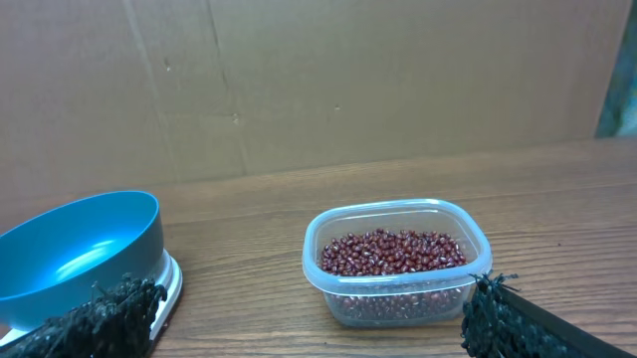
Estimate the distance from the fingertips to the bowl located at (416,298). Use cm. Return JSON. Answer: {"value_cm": 18.8}
